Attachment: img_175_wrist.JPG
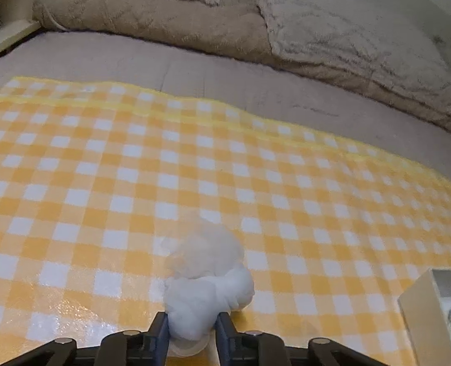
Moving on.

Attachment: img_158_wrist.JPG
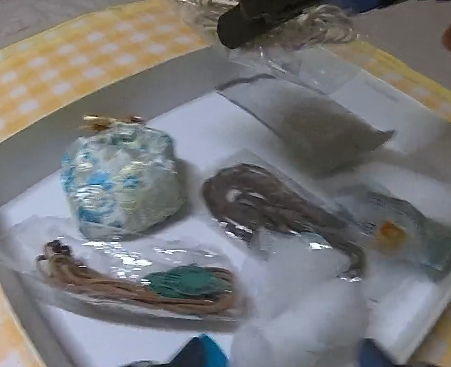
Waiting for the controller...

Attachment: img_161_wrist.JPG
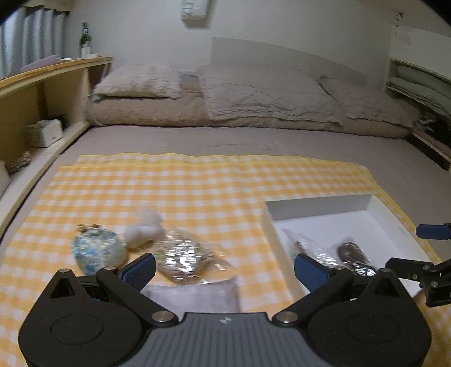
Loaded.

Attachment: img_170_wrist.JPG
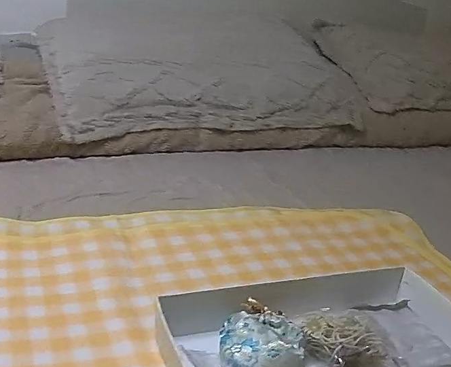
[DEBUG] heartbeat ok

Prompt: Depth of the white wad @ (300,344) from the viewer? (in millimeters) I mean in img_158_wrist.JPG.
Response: 160 mm.

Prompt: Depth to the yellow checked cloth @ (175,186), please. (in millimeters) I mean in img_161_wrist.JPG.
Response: 484 mm.

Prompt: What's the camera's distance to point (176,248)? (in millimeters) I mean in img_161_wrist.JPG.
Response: 310 mm.

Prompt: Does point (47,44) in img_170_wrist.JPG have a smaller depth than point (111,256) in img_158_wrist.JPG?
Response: No.

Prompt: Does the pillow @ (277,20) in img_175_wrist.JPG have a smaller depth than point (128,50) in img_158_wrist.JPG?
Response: No.

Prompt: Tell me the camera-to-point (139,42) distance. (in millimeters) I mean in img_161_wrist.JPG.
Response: 820 mm.

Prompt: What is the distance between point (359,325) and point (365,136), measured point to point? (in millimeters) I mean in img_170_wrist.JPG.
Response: 800 mm.

